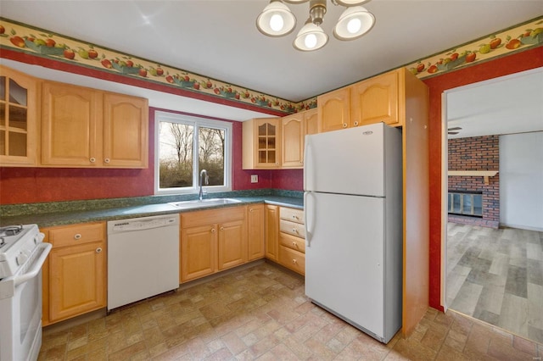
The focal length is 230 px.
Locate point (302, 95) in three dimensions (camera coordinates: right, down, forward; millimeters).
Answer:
(434, -1195, 3164)

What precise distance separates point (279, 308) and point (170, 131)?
247 centimetres

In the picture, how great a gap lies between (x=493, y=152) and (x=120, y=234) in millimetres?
7907

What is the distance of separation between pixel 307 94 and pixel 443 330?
9.44 feet

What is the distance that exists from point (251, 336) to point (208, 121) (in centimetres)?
264

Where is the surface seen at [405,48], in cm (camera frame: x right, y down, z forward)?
(116, -113, 194)

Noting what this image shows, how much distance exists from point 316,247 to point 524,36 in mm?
2241

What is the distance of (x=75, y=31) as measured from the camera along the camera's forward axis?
171cm

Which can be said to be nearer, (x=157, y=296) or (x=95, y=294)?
(x=95, y=294)

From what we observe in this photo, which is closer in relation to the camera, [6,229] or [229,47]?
[6,229]

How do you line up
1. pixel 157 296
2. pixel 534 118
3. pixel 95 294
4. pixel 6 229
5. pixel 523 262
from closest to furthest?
pixel 6 229, pixel 95 294, pixel 157 296, pixel 523 262, pixel 534 118

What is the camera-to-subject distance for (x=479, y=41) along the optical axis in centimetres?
181

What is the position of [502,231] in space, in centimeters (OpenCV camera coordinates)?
(516, 115, 504)

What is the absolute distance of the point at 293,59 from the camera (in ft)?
7.01

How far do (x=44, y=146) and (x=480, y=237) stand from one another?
22.2ft

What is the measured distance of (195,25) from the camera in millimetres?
1643

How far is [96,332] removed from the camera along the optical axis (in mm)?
1791

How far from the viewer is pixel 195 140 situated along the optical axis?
10.3 ft

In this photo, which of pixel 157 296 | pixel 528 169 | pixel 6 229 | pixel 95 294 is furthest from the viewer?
pixel 528 169

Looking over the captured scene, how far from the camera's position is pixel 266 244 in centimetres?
306

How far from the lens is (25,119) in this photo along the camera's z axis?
1.79 metres

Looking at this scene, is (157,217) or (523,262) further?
(523,262)

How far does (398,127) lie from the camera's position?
6.04 feet
